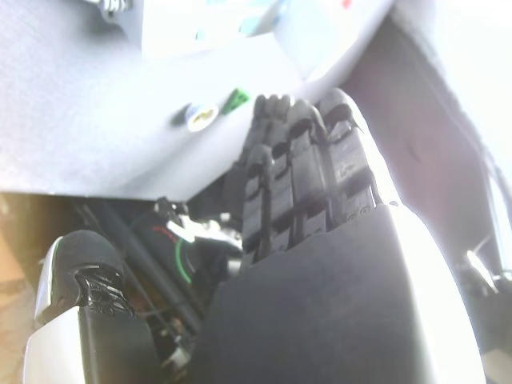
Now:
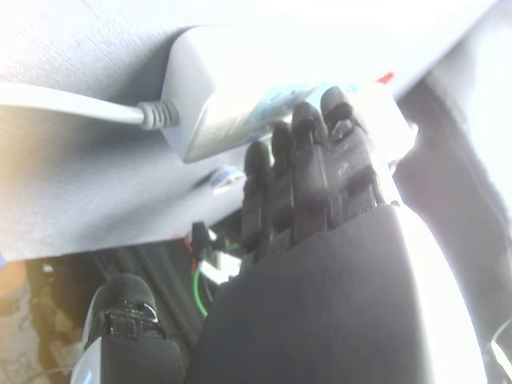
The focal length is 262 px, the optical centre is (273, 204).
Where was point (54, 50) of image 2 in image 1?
out of view
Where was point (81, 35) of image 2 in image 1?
out of view
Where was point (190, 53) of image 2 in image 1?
out of view
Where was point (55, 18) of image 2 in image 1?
out of view
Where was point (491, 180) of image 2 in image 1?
[464, 109]
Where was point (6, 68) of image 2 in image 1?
out of view
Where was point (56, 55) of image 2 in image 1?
out of view
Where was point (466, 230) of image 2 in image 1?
[445, 160]
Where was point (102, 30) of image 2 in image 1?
out of view
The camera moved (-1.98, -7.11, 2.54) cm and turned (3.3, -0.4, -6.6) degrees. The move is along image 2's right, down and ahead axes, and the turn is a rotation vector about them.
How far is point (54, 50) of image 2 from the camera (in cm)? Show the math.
In image 1: out of view, so can't triangulate
Depth ≈ 8.4 cm
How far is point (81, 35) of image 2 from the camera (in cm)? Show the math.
In image 1: out of view, so can't triangulate
Depth ≈ 8.5 cm
